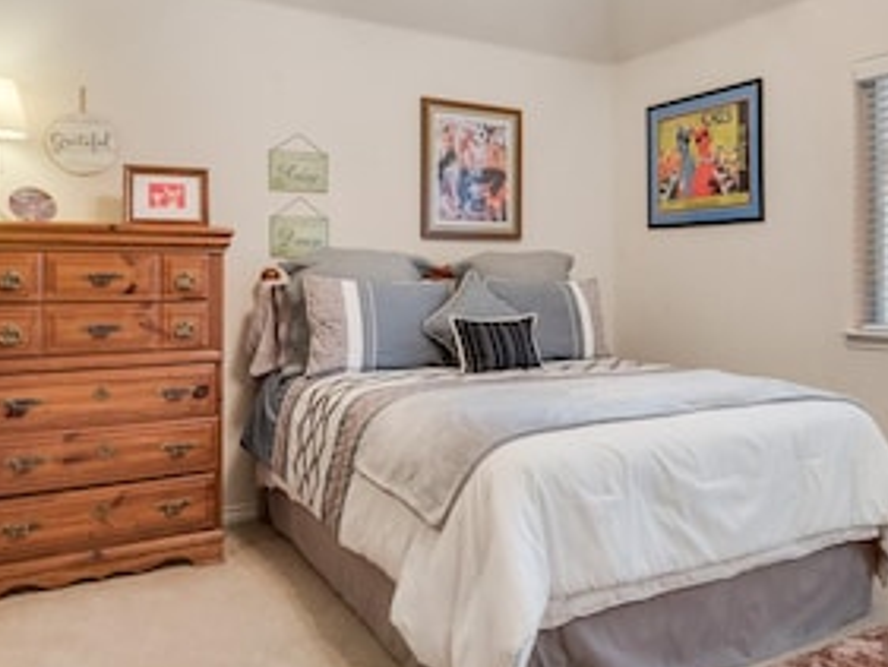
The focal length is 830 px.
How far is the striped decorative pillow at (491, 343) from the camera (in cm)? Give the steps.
Opposite edges: (454, 345), (536, 343)
True size ≈ 31.7 cm
Size in pixels = √((536 − 454)² + (345 − 343)²) = 82 px
Distance = focal length × true size / size in pixels = 830 × 31.7 / 82 = 320.9 cm
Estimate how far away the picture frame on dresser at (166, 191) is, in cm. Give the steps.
Opposite edges: (124, 195), (208, 195)
True size ≈ 34.4 cm
Size in pixels = 208 − 124 = 84 px
Distance = focal length × true size / size in pixels = 830 × 34.4 / 84 = 339.9 cm
